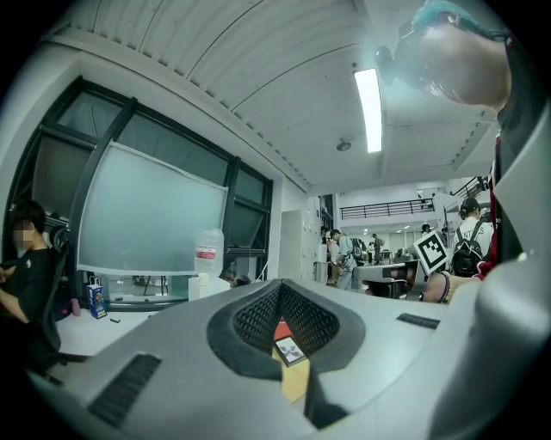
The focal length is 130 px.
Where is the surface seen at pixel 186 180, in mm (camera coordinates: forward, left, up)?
(1400, 1127, 482)

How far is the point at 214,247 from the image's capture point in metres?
1.068

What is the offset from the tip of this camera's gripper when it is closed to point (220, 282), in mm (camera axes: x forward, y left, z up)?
(949, 516, -528)

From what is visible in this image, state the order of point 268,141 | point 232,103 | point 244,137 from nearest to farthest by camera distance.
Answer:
1. point 232,103
2. point 244,137
3. point 268,141

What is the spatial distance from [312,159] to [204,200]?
2081 mm

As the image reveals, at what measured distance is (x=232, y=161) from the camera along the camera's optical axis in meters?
2.007

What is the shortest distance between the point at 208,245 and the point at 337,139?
7.628ft

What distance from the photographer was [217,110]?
50.87 inches

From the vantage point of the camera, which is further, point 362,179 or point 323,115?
point 362,179

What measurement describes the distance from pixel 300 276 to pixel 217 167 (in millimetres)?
2168

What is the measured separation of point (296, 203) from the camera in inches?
118.67

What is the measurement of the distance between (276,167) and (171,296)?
2662 millimetres

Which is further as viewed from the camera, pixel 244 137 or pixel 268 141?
pixel 268 141

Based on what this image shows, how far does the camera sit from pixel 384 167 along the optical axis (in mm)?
2041

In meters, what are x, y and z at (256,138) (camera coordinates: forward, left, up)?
(1.870, 0.329, 1.274)

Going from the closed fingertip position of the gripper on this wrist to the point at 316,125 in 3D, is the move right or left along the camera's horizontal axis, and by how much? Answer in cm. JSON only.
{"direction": "right", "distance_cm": 56.3}

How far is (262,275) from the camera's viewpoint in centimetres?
231.9

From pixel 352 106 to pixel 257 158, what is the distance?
5.198 feet

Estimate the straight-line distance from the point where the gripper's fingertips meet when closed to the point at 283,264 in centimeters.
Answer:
217.7

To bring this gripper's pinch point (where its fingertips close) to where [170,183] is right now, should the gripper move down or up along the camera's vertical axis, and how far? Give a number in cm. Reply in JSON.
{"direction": "up", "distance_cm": 46.2}

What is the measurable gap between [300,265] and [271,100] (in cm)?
236.7

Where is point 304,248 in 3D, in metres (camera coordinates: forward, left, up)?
(2.111, -0.458, -0.507)

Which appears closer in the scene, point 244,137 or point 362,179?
point 244,137

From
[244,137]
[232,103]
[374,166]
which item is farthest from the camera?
[374,166]

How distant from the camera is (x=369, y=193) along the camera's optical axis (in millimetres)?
5371

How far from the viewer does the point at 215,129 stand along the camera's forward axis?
1416mm

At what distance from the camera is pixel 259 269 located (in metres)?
2.389
